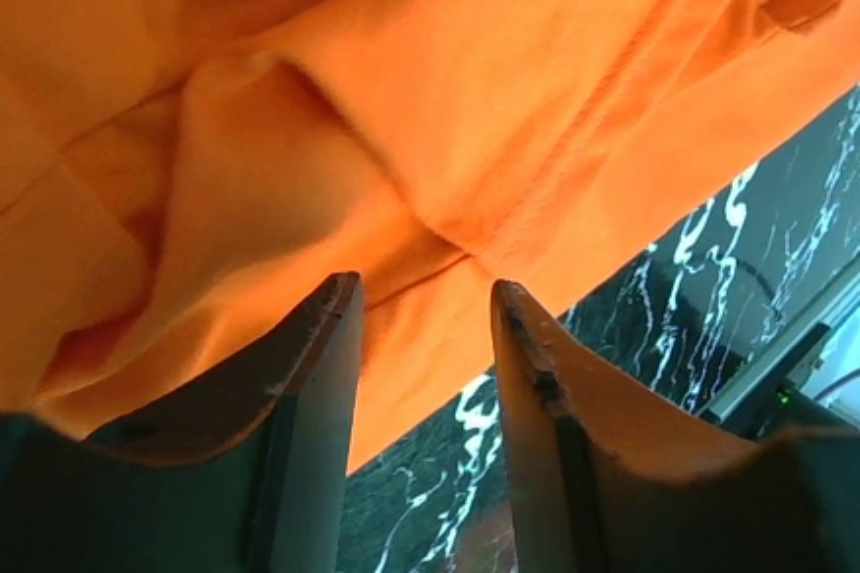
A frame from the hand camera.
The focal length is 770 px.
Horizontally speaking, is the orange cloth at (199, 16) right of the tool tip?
no
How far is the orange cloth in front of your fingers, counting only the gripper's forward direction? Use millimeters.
18
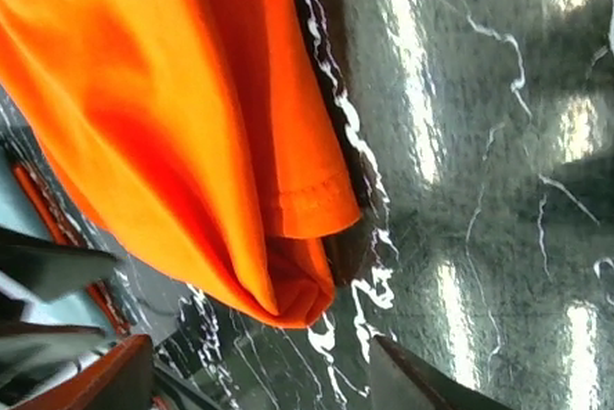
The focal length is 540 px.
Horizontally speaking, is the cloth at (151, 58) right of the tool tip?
no
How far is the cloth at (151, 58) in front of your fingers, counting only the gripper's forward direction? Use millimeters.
86
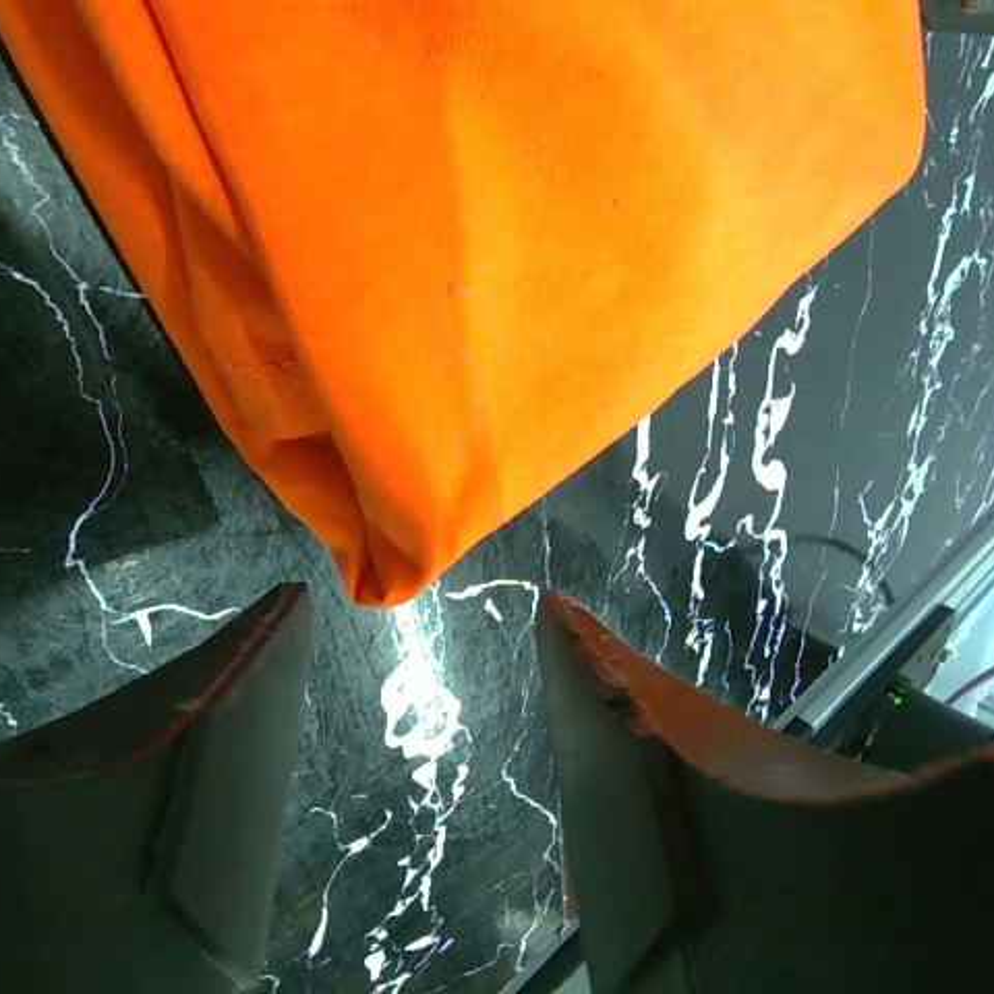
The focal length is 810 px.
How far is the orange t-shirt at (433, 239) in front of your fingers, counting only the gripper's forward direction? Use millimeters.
28
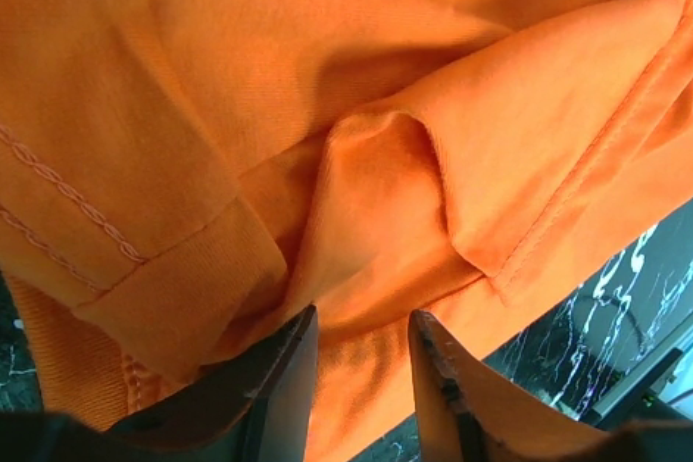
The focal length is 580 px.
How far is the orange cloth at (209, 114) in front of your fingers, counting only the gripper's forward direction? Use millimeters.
7
